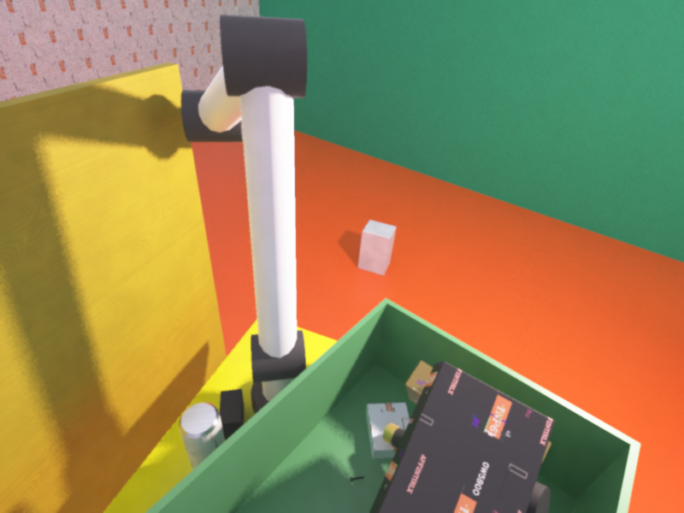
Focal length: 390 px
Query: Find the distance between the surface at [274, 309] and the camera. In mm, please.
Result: ~552 millimetres
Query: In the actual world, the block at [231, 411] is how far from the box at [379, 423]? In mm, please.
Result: ~244 millimetres
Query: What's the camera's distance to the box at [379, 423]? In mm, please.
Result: ~656 millimetres
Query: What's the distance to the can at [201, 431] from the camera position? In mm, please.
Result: ~518 millimetres
